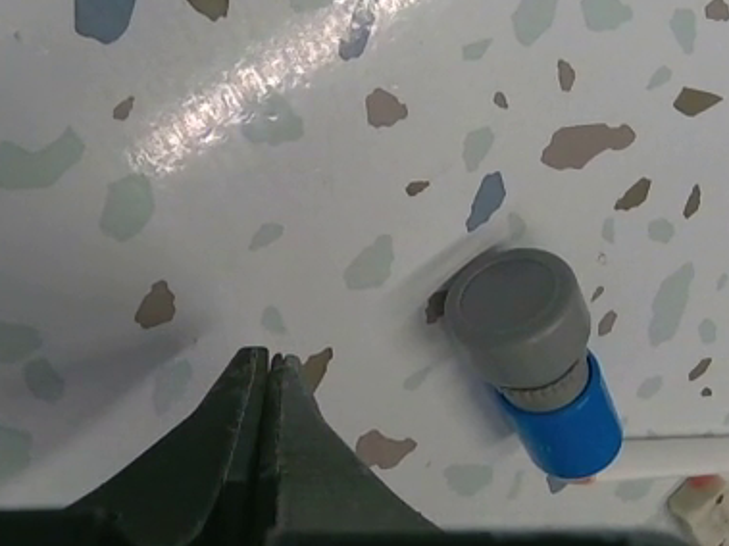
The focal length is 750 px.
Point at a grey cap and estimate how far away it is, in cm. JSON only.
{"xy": [518, 312], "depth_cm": 17.6}
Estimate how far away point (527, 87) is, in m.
0.184
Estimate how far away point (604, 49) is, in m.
0.190
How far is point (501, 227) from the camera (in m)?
0.195
